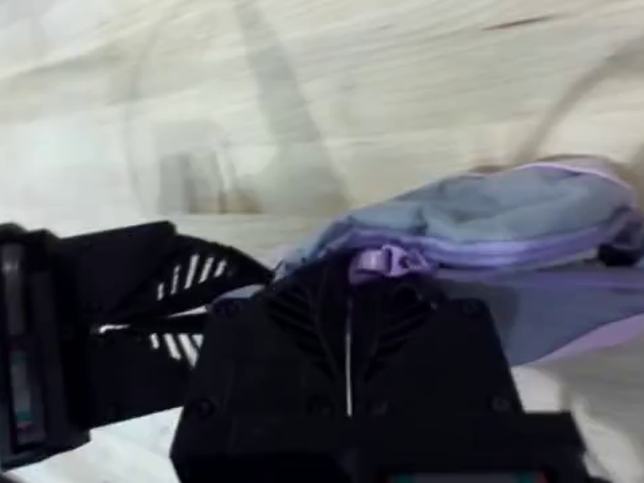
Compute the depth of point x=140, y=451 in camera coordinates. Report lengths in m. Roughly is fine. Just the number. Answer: 0.48
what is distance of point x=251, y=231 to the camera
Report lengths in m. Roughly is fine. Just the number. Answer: 0.35
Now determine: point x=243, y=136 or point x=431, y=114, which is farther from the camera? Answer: point x=243, y=136
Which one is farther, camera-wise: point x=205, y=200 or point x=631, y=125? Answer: point x=205, y=200
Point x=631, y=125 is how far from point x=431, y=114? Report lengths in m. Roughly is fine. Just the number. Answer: 0.09
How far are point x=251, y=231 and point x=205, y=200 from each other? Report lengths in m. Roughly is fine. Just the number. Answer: 0.05
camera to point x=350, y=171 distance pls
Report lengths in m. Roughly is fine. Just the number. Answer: 0.29
